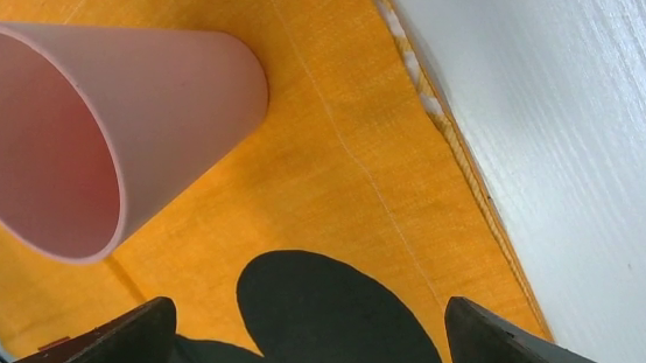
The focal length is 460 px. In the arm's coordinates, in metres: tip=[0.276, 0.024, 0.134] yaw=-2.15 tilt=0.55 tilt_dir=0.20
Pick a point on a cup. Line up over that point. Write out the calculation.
Cup: pixel (83, 125)
Spot straight below the gripper: (400, 181)
Offset right in the picture ≈ -0.135 m
Offset up in the picture ≈ 0.033 m
Picture right, in the arm's axes = (cos(yaw), sin(yaw)) = (cos(-2.15), sin(-2.15)) = (-0.547, -0.837)
Picture up, in the arm's axes = (-sin(yaw), cos(yaw)) = (0.837, -0.547)
Move = offset right × picture right + offset up × picture up = -0.135 × (-0.547, -0.837) + 0.033 × (0.837, -0.547) = (0.101, 0.095) m
Target = tip + move = (0.276, 0.024) + (0.101, 0.095) = (0.377, 0.119) m
Distance to move = √(0.101² + 0.095²) = 0.139 m
Lined up already (within 0.02 m)? 0.139 ≥ 0.02, so no
